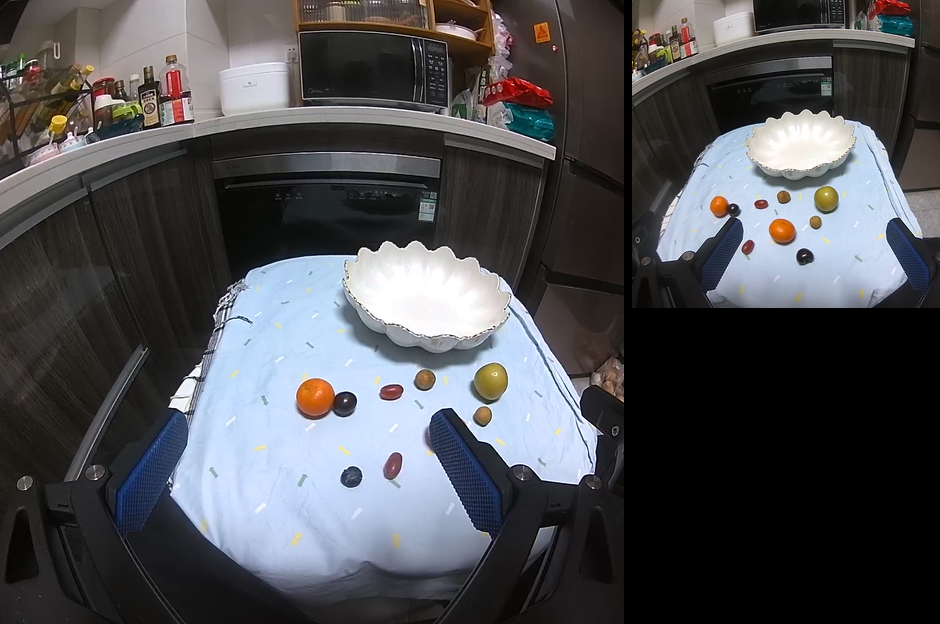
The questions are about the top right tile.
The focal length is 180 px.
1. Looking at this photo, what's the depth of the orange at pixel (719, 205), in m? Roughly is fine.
0.34
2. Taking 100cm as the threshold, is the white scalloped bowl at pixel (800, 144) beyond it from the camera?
no
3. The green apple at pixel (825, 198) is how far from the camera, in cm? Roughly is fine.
31
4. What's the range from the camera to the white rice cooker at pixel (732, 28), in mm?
755
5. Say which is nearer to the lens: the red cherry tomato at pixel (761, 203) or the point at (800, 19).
red cherry tomato at pixel (761, 203)
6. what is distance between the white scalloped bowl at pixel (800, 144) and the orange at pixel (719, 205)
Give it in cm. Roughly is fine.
29
